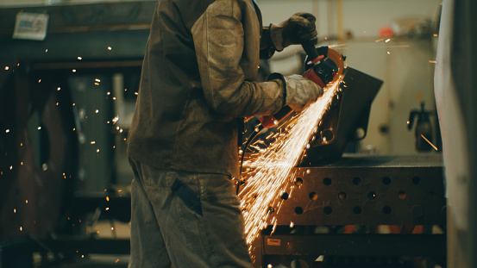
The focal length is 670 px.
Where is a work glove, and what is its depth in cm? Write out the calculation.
Pixel: (294, 31)
Endpoints: (271, 38), (314, 24)
Size in pixels = √((314 - 271)² + (38 - 24)²) = 45 px
Actual size ≈ 18.7 cm
Depth = focal length · actual size / size in pixels = 670 · 18.7 / 45 = 278.4 cm
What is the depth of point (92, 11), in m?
3.932
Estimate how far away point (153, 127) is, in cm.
233.8
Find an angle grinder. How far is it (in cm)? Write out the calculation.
Pixel: (314, 71)
Endpoints: (266, 127), (335, 50)
Size in pixels = √((335 - 266)² + (127 - 50)²) = 103 px
Actual size ≈ 41.4 cm
Depth = focal length · actual size / size in pixels = 670 · 41.4 / 103 = 269.3 cm
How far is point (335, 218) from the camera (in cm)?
254.1
